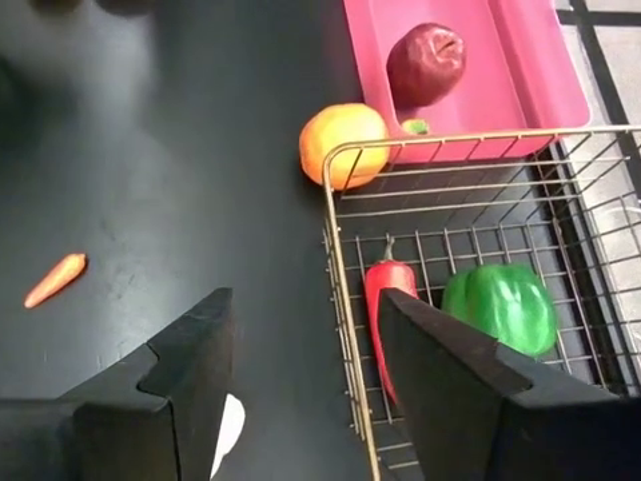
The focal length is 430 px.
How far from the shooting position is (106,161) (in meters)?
0.366

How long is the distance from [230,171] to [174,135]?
0.062 meters

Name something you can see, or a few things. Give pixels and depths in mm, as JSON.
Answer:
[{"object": "red chilli", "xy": [389, 274], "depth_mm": 358}]

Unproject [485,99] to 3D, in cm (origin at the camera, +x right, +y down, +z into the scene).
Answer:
(17.0, -14.7, 47.1)

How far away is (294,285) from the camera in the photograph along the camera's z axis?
37.3 centimetres

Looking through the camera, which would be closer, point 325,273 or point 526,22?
point 325,273

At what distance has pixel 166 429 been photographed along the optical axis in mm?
56

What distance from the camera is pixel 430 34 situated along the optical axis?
0.384m

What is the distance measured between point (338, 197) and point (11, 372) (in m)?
0.302

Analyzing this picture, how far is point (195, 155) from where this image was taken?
385 mm

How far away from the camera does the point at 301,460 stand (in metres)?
0.335

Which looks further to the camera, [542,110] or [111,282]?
[542,110]

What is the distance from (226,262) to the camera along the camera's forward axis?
1.197 ft

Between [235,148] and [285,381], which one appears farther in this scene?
[235,148]

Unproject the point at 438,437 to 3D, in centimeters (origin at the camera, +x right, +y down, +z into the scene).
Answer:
(2.1, 3.6, 8.1)

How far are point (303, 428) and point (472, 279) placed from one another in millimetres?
174

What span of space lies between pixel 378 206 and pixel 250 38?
0.703ft

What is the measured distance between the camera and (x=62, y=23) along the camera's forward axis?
394 mm
